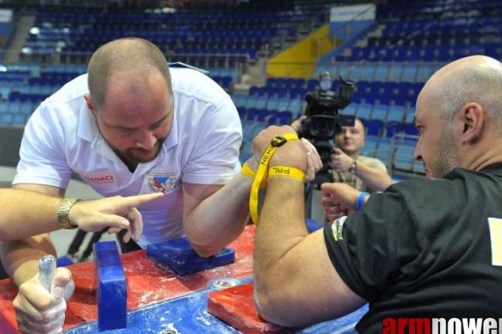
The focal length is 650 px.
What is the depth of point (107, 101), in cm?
181.3
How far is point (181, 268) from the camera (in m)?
1.802
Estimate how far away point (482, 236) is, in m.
1.334
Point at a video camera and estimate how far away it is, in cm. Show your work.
Position in the image: (326, 119)
Edge pixels: (316, 183), (329, 73)
Size in the image = sqrt((329 - 316)**2 + (183 - 73)**2) = 111 px
Real size ~ 40.0 cm
Depth = focal length * real size / size in the image = 650 * 40.0 / 111 = 234.2 cm
